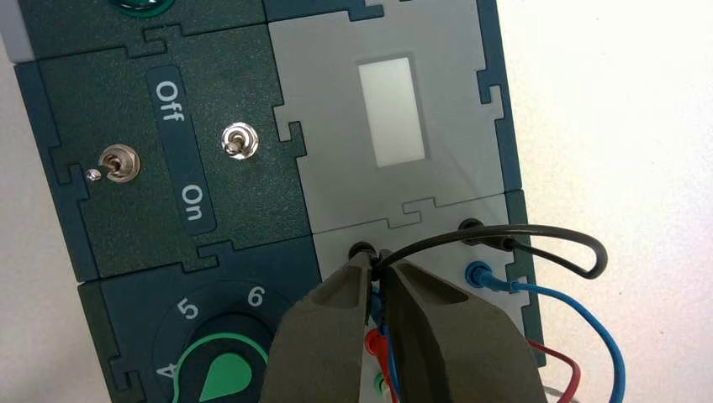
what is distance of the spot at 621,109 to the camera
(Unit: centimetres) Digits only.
27.5
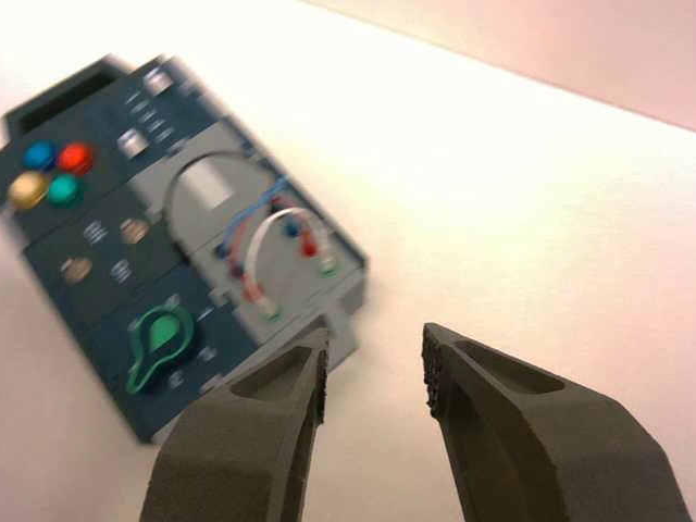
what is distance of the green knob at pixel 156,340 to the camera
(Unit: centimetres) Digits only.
33.6
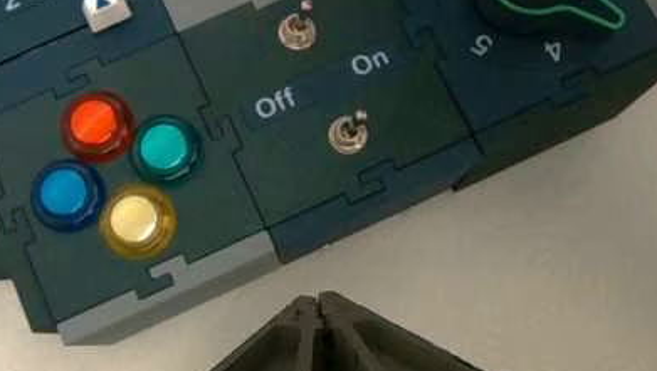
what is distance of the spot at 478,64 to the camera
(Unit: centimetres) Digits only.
33.4
